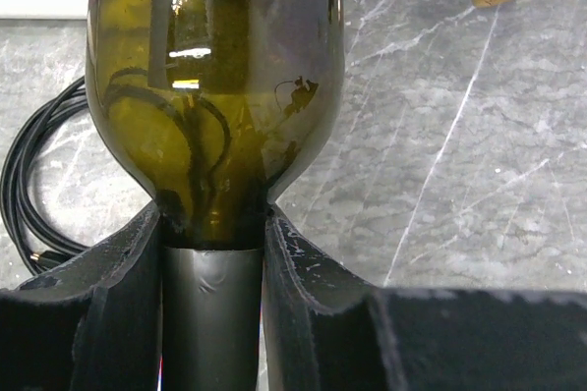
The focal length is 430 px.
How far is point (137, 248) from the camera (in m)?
0.096
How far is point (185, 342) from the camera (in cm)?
11.1
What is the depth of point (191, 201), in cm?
11.0
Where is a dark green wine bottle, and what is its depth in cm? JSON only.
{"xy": [215, 66], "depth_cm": 9.6}
